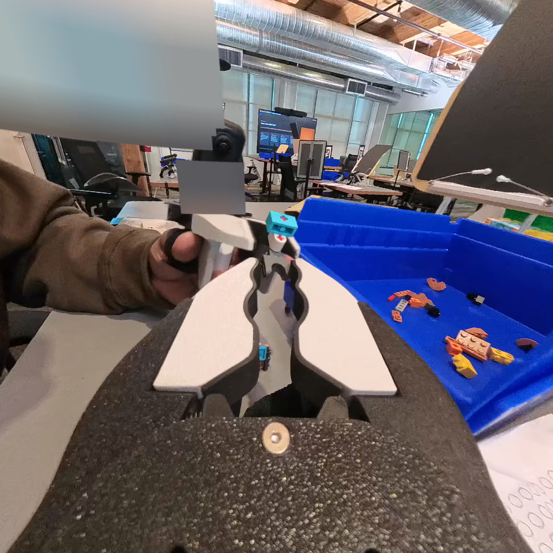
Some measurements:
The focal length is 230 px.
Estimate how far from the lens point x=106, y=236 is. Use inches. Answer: around 10.9 inches
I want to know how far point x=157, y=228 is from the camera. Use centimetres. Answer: around 46.3 centimetres
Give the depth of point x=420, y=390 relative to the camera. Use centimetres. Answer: around 6.4 centimetres
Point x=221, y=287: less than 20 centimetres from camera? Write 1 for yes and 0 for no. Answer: 1
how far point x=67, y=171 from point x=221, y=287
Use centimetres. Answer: around 227.8 centimetres
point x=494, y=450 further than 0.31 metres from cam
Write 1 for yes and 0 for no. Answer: 0
